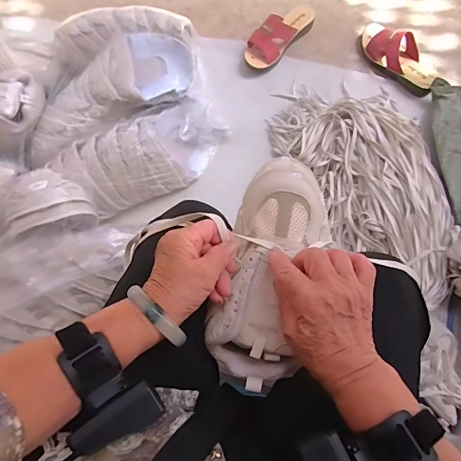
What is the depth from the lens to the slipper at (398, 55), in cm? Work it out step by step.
Opposite edges: (362, 30), (435, 78)
Actual size across the line of sight ≈ 21.6 cm
Size in pixels = √((435 - 362)² + (78 - 30)²) = 87 px
Focal length ≈ 380 px
Distance = focal length · actual size / size in pixels = 380 · 21.6 / 87 = 94.3 cm
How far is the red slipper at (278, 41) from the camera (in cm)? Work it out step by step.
Opposite edges: (307, 6), (248, 65)
Actual size across the line of sight ≈ 21.1 cm
Size in pixels = √((307 - 248)² + (65 - 6)²) = 83 px
Distance = focal length · actual size / size in pixels = 380 · 21.1 / 83 = 96.6 cm
